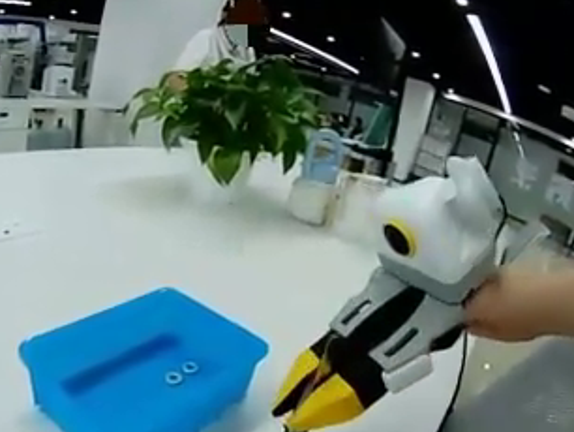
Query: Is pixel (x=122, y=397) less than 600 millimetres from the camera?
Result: Yep.
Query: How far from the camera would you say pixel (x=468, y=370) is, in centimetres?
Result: Looks like 43.9 centimetres.
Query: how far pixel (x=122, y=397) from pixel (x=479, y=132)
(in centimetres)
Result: Close to 567.0 centimetres.
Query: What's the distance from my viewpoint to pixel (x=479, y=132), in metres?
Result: 4.994 metres, roughly.
